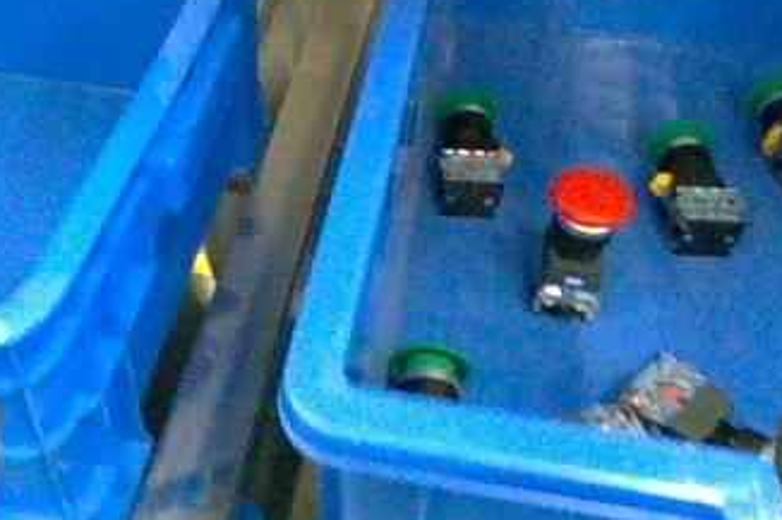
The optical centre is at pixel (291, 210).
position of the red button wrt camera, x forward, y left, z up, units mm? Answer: (484, -153, 5)
